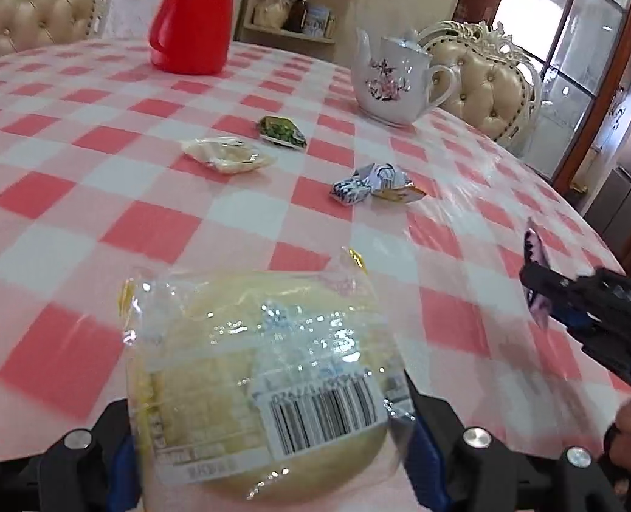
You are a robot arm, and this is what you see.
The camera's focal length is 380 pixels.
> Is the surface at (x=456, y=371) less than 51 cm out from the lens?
yes
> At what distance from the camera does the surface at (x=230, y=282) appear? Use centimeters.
about 9.3 cm
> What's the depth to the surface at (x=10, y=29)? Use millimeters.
about 694 mm
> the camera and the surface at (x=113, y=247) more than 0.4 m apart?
no
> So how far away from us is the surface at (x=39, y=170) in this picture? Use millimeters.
about 251 mm
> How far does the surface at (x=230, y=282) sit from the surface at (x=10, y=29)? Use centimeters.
about 129.4 cm
